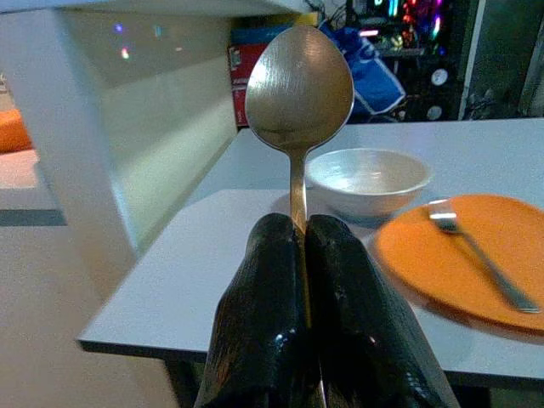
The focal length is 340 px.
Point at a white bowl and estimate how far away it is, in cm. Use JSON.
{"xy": [359, 182], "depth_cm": 50.9}
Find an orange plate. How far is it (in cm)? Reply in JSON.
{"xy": [435, 263], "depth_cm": 36.7}
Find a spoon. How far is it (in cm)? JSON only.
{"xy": [443, 214], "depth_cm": 43.0}
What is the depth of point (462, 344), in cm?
28.4
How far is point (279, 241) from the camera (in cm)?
7.6
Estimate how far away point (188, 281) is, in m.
0.380
